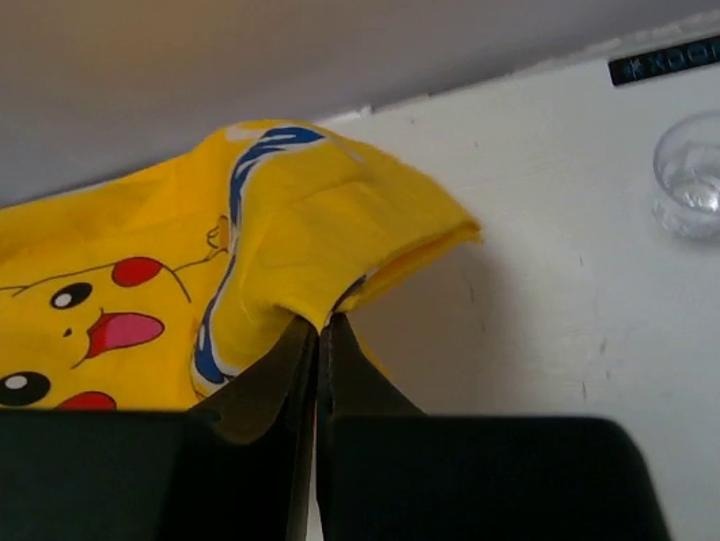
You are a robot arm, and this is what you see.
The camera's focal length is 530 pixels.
[request] Tell me if the surface at (451, 89) is farther away than the surface at (382, 34). Answer yes or no.
[reply] Yes
[request] Tell me if the surface at (109, 503) is farther away than the surface at (413, 325). Answer yes or no.
[reply] No
[request] Tell me if the surface at (131, 150) is farther away than the surface at (453, 178). Answer yes or no.
[reply] Yes
[request] How far from the camera would you say the surface at (692, 464) is, in inches? Number only.
[reply] 17.1
[request] Work out how far the surface at (692, 464) is from the surface at (453, 178). In inches, please. Number only.
[reply] 13.1
[request] Find the real distance, not the image one, between the surface at (109, 503) and the surface at (413, 325). In inches, please. Number only.
[reply] 20.5
[request] Kindly provide the distance between the surface at (451, 89) and the surface at (382, 34). In inches, please. Number only.
[reply] 4.9
